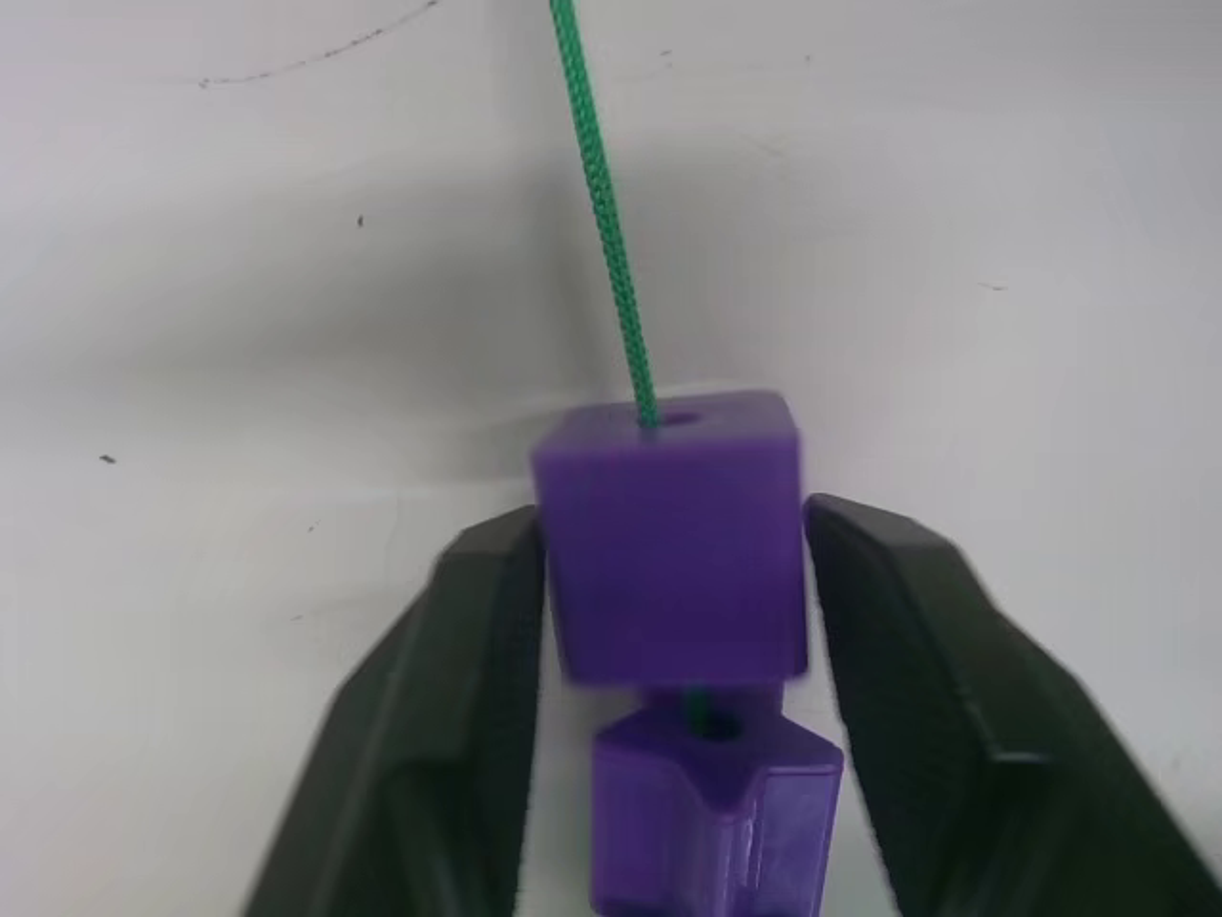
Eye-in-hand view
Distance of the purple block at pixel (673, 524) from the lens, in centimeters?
Close to 8.5 cm.
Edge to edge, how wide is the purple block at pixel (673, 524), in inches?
Approximately 1.1 in.
